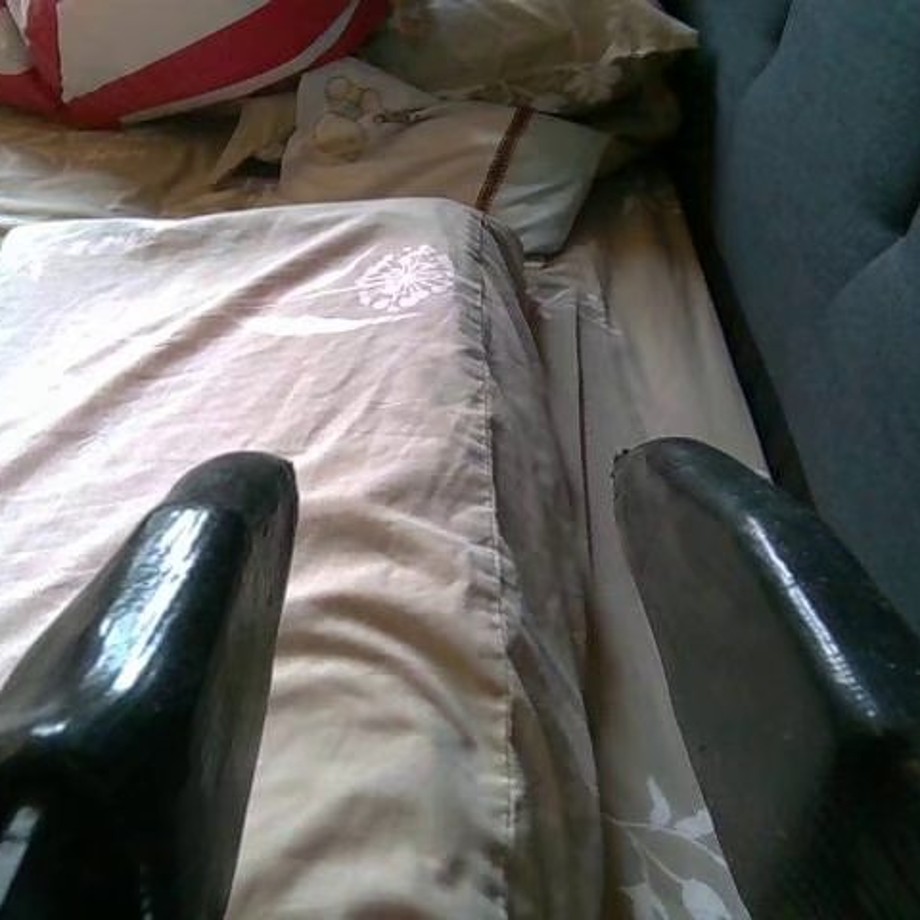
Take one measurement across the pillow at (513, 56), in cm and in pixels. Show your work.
Physical size ~ 26.1 cm
Edge pixels: (363, 56), (664, 56)
Size in pixels = 664 - 363 = 301 px
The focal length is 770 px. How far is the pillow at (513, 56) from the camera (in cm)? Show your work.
Depth = focal length * physical size / size in pixels = 770 * 26.1 / 301 = 66.8 cm
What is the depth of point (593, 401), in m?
0.560
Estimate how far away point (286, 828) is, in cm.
23.5
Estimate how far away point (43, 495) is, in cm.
36.2
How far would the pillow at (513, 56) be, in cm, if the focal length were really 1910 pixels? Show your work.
Depth = focal length * physical size / size in pixels = 1910 * 26.1 / 301 = 165.6 cm
